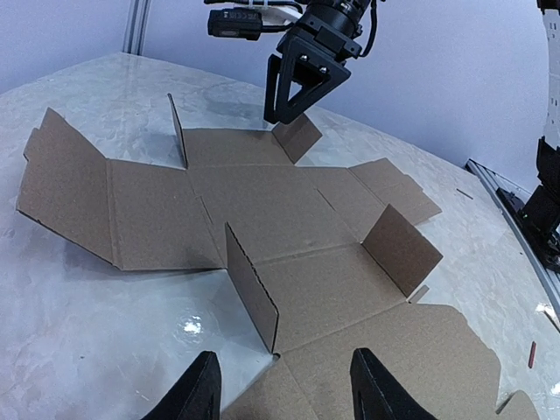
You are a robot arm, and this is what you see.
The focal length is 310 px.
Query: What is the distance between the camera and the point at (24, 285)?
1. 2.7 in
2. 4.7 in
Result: 2
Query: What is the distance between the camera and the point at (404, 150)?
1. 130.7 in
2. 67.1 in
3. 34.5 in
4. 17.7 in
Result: 4
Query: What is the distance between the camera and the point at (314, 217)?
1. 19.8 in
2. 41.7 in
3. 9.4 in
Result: 3
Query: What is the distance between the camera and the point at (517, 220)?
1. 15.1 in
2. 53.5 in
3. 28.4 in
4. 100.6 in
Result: 1
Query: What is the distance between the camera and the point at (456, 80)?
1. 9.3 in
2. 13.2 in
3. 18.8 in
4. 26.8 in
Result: 3
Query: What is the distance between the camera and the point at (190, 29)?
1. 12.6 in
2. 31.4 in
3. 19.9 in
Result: 3
